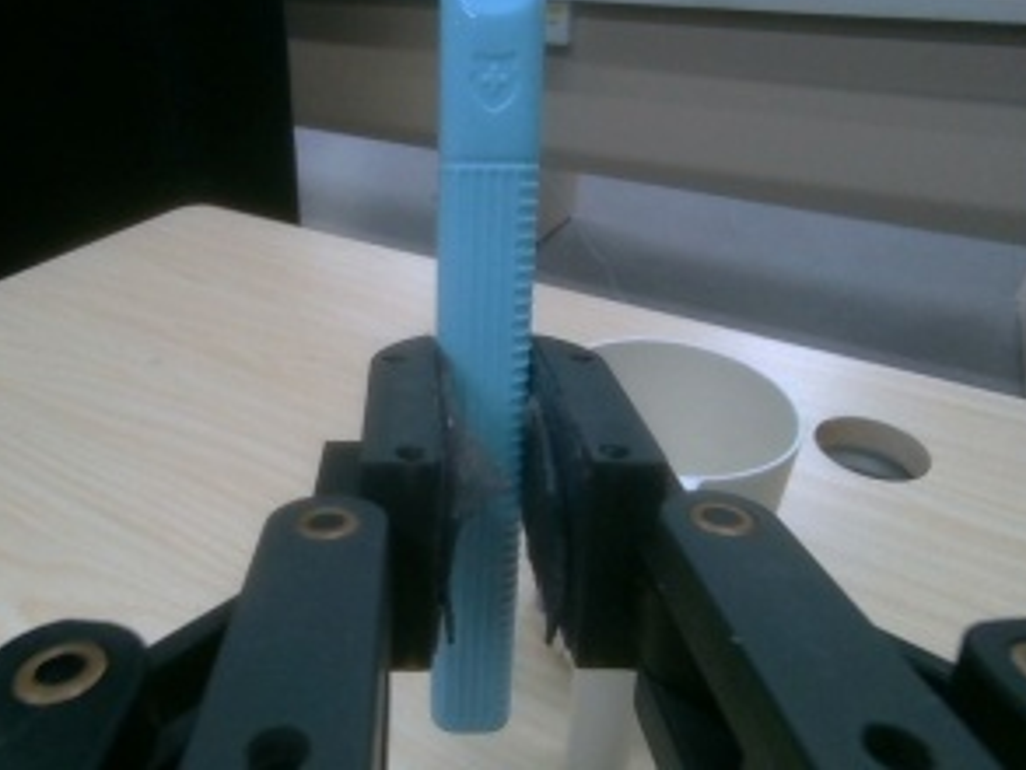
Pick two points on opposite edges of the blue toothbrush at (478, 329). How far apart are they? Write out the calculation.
Physical span ≈ 1.1 cm
Endpoints: (437, 329), (525, 331)
Span in the image = sqrt((525 - 437)^2 + (331 - 329)^2) = 88 px
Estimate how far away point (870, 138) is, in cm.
126.8
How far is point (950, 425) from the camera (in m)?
0.38
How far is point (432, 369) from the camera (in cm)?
9.3
